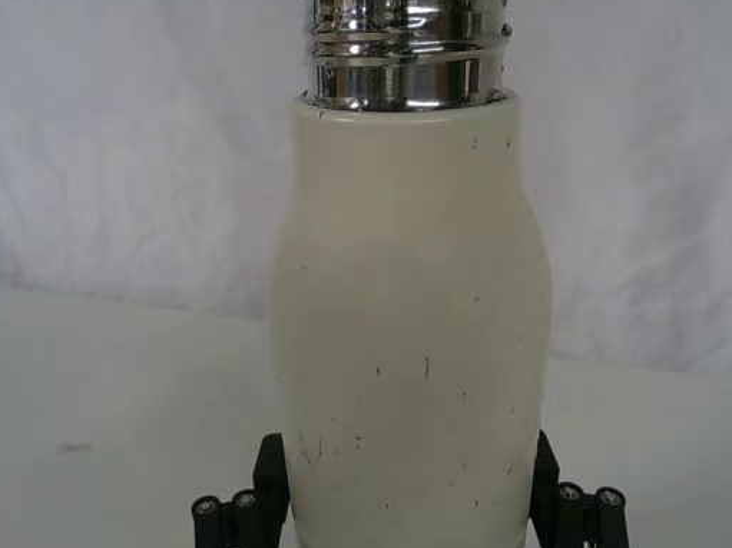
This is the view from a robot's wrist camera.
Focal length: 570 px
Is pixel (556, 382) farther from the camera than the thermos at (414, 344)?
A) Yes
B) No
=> A
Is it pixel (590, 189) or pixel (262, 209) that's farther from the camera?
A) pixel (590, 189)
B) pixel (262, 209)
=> B
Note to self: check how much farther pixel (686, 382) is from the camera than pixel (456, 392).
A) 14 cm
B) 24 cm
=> B
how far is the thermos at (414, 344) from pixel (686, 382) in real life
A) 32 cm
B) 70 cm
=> A
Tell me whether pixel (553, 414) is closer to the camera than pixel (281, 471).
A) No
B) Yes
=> A
